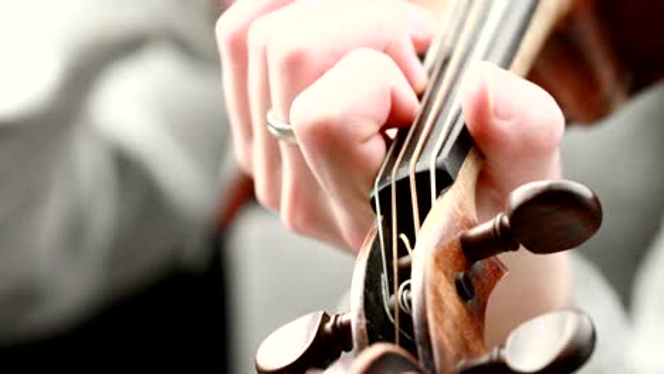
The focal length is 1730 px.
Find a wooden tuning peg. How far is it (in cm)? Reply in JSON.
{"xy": [538, 221], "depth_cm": 43.0}
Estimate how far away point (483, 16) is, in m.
0.57
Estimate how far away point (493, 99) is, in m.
0.48
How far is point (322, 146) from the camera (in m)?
0.52
